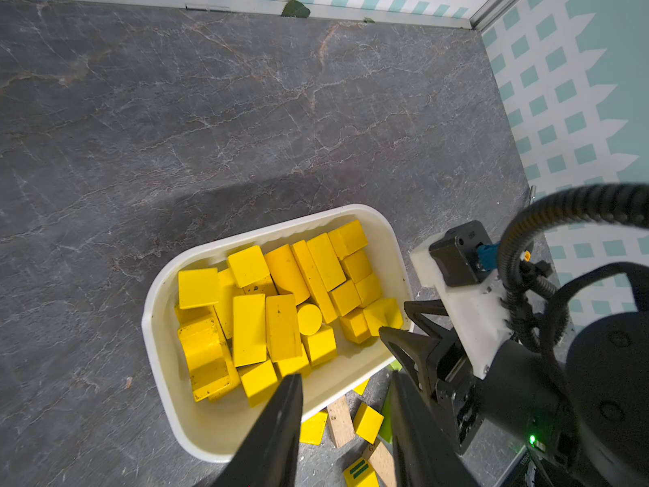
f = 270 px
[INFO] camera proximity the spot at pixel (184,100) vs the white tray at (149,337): the white tray at (149,337)
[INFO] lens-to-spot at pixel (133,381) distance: 10.1 inches
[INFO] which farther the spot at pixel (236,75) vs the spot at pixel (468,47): the spot at pixel (468,47)
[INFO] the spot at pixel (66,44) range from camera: 10.4 inches
